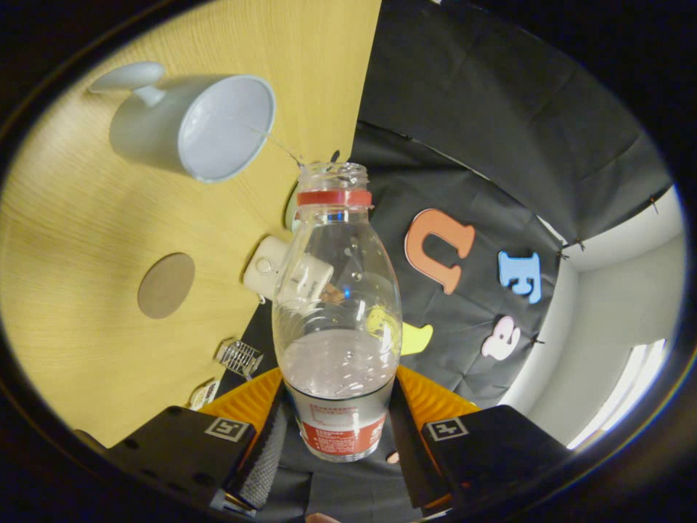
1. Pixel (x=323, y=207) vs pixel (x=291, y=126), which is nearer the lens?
pixel (x=323, y=207)
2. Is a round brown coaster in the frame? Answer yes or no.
yes
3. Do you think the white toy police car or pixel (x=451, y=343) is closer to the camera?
not in this picture
